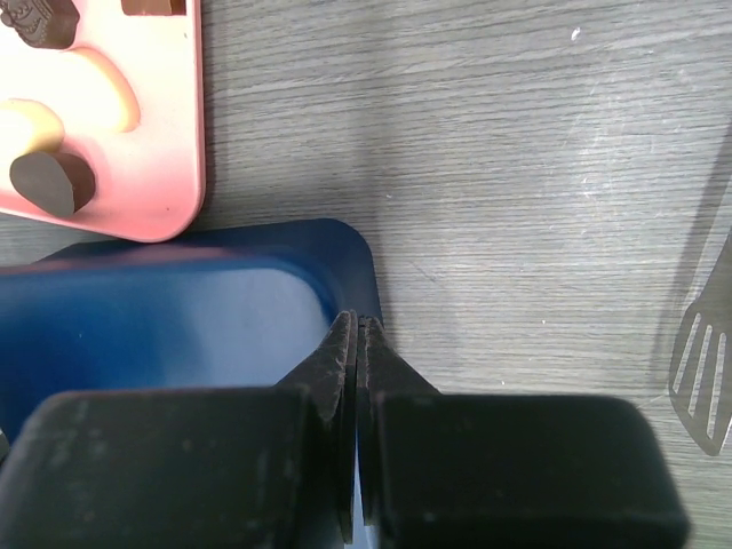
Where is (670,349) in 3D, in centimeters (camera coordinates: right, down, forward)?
(13.7, 3.4, 20.1)

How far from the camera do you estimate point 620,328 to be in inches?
7.94

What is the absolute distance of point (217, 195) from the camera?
0.213 metres

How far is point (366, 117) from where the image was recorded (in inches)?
7.27

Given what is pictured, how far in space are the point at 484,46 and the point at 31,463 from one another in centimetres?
17.8

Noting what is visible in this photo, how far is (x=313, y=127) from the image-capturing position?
191 mm

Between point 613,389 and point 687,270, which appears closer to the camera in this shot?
point 687,270

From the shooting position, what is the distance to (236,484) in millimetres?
39

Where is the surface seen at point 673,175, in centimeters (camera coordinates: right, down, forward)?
(11.8, -3.8, 17.1)

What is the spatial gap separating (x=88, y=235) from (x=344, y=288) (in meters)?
0.165

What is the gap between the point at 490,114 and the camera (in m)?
0.175

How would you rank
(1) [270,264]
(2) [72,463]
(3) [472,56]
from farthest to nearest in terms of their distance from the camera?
(3) [472,56], (1) [270,264], (2) [72,463]

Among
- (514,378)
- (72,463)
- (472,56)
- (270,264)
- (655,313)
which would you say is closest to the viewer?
(72,463)

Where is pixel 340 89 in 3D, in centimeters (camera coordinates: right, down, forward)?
(-1.1, -7.5, 18.2)

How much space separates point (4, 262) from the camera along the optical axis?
260 mm

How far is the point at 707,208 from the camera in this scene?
0.174 metres

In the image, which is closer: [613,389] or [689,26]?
[689,26]

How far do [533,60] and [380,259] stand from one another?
0.335 ft

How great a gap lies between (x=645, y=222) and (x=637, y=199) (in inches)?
0.42

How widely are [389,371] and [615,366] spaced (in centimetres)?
16.3

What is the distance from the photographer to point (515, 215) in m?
0.190

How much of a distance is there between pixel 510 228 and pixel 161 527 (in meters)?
0.179
